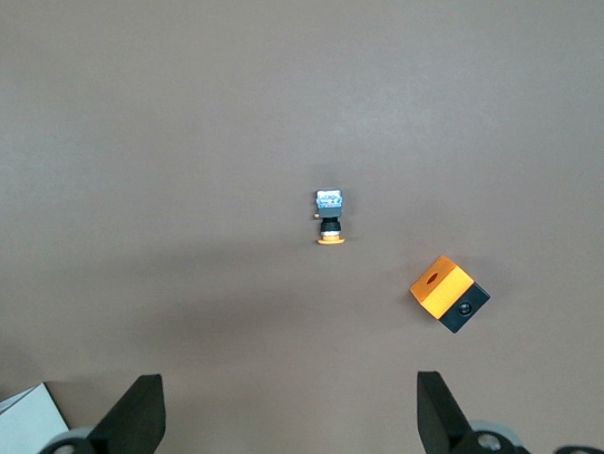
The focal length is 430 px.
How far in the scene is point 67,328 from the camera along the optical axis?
675mm

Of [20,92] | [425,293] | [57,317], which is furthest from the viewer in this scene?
[57,317]

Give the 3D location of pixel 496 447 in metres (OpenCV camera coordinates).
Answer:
(0.047, 0.053, 0.101)

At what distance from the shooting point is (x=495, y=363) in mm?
652

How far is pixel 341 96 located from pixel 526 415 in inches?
22.37

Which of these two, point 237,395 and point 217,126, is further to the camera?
point 237,395

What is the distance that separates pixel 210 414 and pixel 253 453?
9.5cm

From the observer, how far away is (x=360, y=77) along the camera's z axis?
602mm

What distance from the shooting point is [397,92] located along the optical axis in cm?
60.2

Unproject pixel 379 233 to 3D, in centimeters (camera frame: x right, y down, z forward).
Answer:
(11.4, 1.0, 63.2)

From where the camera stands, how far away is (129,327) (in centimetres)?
67.0

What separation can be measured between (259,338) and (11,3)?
0.59 m

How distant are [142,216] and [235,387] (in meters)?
0.30

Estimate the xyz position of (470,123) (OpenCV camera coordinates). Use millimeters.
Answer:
(241, -148, 603)

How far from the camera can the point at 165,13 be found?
0.60 meters

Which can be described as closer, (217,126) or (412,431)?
(217,126)

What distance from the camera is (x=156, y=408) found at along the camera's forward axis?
0.507ft

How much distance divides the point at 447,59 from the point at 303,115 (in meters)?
0.22

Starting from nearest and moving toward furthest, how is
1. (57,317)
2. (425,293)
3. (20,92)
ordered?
(425,293) < (20,92) < (57,317)

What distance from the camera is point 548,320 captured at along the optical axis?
63.8cm

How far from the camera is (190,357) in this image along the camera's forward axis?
673 millimetres

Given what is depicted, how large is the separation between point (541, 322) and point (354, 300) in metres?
0.29
